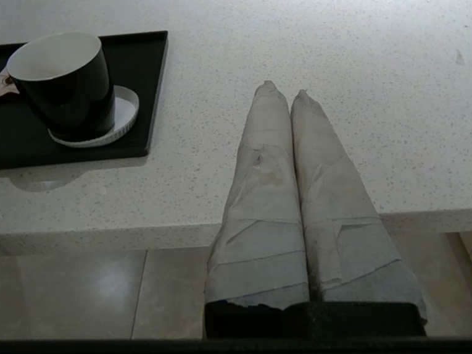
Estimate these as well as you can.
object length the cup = 5 in
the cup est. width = 3 in
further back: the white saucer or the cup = the white saucer
